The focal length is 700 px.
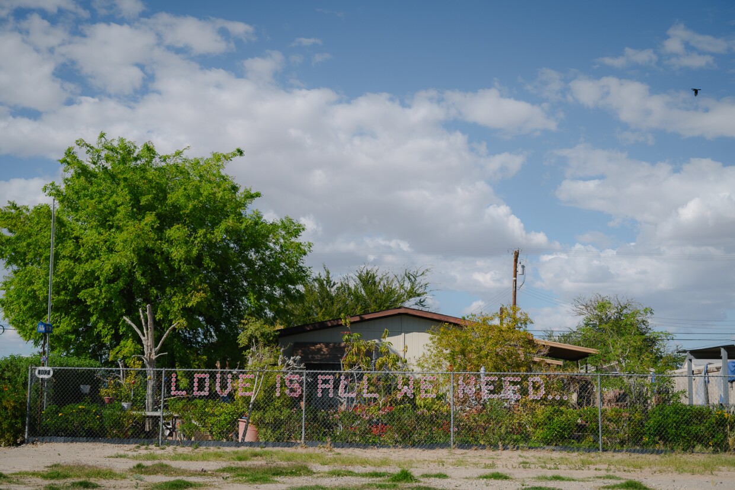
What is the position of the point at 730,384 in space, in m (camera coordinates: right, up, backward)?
(11.21, -4.30, -21.48)

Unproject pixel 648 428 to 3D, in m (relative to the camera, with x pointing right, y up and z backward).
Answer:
(6.20, -4.05, -15.33)

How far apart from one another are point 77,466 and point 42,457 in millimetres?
1946

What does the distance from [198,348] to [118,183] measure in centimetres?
665

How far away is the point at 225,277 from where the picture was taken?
25922mm

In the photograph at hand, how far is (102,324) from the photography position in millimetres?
23844

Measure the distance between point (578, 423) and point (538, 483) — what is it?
523cm

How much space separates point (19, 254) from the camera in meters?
25.5

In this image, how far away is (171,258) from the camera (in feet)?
75.8

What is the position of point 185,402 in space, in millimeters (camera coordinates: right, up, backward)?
(-4305, -3736, -16484)

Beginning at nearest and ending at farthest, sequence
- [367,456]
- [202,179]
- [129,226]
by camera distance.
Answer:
[367,456] → [129,226] → [202,179]

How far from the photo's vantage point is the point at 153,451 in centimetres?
1456

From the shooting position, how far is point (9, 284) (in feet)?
84.8

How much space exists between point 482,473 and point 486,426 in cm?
379

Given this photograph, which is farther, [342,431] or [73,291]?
[73,291]

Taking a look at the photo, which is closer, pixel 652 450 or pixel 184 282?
pixel 652 450

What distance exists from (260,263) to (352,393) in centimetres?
1079

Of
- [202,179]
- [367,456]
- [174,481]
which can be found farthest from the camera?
[202,179]

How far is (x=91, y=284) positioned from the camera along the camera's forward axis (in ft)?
79.2

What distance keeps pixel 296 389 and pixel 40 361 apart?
10.3 metres

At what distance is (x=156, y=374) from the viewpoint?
1884 centimetres

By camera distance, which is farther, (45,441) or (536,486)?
(45,441)

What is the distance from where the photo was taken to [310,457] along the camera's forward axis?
13633mm
